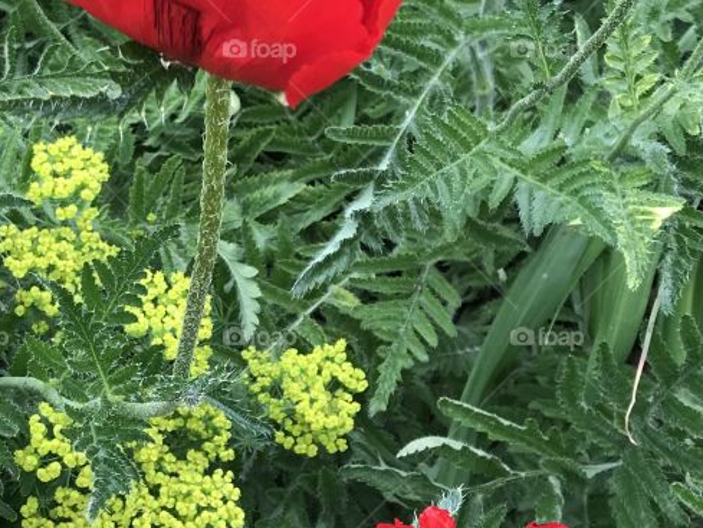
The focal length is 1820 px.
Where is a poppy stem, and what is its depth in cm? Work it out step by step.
Pixel: (204, 222)
Edges: (183, 380), (223, 82)
Size in pixels = sqrt((223 - 183)^2 + (380 - 82)^2) = 301 px
Real size: about 6.9 cm
Distance = focal length * real size / size in pixels = 1820 * 6.9 / 301 = 41.7 cm
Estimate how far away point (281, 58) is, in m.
0.38
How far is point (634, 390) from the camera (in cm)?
61.5
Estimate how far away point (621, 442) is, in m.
0.62
